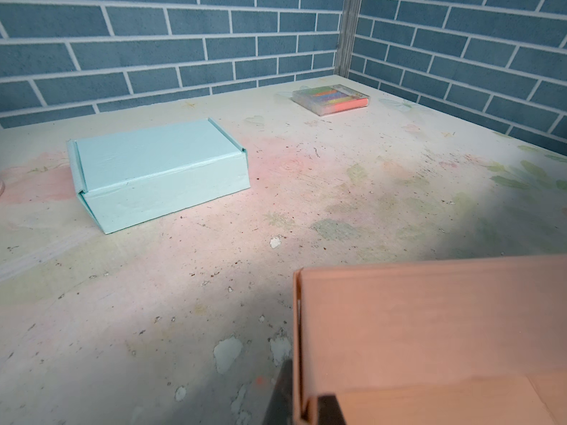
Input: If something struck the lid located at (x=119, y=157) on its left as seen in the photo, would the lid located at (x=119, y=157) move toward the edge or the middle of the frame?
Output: The middle
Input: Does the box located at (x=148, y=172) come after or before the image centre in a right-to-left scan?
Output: After
